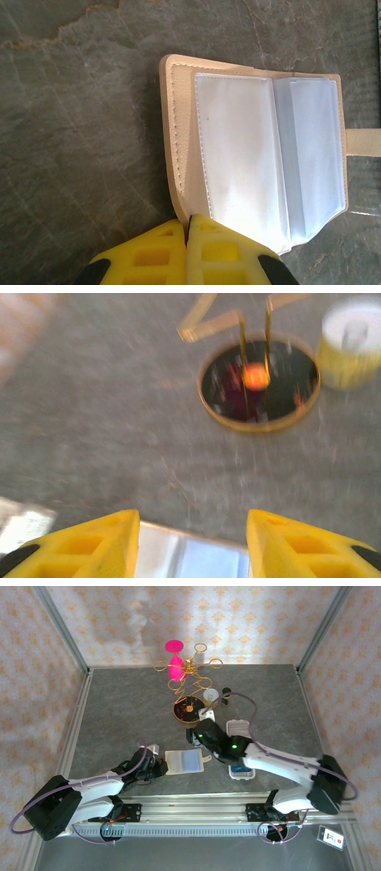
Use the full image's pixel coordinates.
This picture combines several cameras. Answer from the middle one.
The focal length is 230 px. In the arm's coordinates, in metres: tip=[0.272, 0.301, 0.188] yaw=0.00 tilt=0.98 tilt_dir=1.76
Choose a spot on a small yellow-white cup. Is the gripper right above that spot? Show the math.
Small yellow-white cup: at (351, 343)
Spot straight below the gripper: (238, 543)
Gap right in the picture ~ 0.144 m
Gap up in the picture ~ 0.189 m
Picture right, in the arm's axes = (cos(yaw), sin(yaw)) = (cos(0.00), sin(0.00)) = (1.000, 0.000)
Picture up, in the arm's axes = (-sin(yaw), cos(yaw)) = (0.000, 1.000)
Move = gap right * picture right + gap up * picture up = 0.144 * (1.000, 0.000) + 0.189 * (0.000, 1.000) = (0.144, 0.189) m
Goal = tip + move = (0.272, 0.301) + (0.144, 0.189) = (0.416, 0.490) m
Distance to move = sqrt(0.144**2 + 0.189**2) = 0.238 m
Lined up (within 0.02 m)? 0.238 >= 0.02, so no
